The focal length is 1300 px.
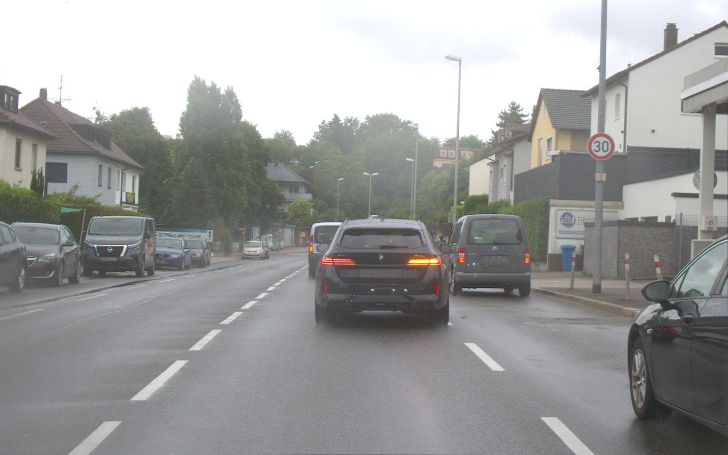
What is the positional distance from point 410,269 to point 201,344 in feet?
11.2

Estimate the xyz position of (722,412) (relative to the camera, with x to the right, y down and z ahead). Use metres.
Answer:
(2.19, 1.14, 7.90)

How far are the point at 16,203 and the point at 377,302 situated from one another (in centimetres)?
2387

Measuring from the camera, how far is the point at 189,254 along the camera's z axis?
5588 cm

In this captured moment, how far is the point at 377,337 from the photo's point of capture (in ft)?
56.4

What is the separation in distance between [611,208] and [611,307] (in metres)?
29.8

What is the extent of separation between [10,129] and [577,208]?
91.6 feet

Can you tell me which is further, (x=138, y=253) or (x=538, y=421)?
(x=138, y=253)

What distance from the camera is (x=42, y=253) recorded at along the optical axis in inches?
1180

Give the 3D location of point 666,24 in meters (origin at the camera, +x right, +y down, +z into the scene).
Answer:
(6.49, -4.21, 27.68)

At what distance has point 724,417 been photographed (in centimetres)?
781

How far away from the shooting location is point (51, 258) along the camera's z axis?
30.0 metres

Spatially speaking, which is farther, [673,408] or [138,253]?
[138,253]

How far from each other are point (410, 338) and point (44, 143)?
179ft

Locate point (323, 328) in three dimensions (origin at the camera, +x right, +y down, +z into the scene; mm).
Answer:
(-503, 1389, 17290)

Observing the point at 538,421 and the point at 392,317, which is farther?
the point at 392,317

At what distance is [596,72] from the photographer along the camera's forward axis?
28087mm

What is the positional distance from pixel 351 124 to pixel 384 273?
6.58ft

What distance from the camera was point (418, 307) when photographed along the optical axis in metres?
17.1

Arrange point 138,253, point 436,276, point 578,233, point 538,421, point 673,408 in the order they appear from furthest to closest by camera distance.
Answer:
point 578,233 > point 138,253 > point 436,276 > point 538,421 > point 673,408

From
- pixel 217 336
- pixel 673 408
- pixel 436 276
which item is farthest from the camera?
pixel 436 276

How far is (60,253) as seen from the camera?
99.6ft

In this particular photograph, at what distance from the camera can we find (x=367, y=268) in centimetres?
1713
